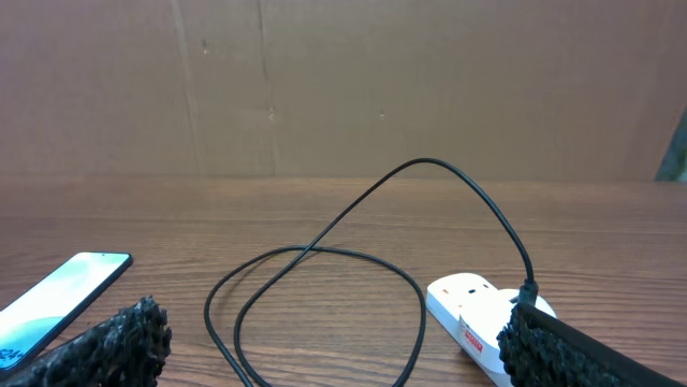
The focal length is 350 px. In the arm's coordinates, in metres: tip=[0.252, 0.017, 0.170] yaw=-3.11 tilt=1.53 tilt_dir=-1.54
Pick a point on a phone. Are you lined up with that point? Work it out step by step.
Phone: pixel (39, 315)
Where the gripper would land if lowered vertically: below the picture
Error right in the picture: about -0.298 m
Error up in the picture: about 0.174 m
Picture right, in the arm's axes = (cos(yaw), sin(yaw)) = (cos(-3.11), sin(-3.11)) = (-1.000, -0.032)
Picture up, in the arm's axes = (-sin(yaw), cos(yaw)) = (0.032, -1.000)
Move = error right * picture right + error up * picture up = -0.298 * (-1.000, -0.032) + 0.174 * (0.032, -1.000) = (0.304, -0.164) m
Target = tip + move = (0.252, 0.017) + (0.304, -0.164) = (0.556, -0.147) m
Length of the move = sqrt(0.304^2 + (-0.164)^2) = 0.345 m
Lined up (within 0.02 m)? 0.345 >= 0.02, so no
